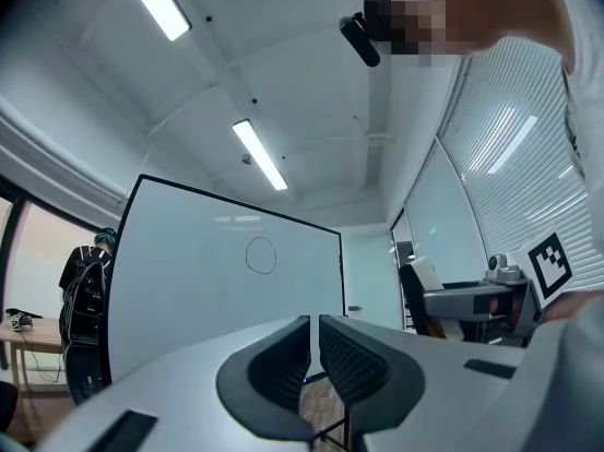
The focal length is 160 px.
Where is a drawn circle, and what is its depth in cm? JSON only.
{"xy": [260, 256], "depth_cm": 74.5}
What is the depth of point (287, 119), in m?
1.83
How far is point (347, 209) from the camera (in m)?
3.20
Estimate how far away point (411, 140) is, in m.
1.43
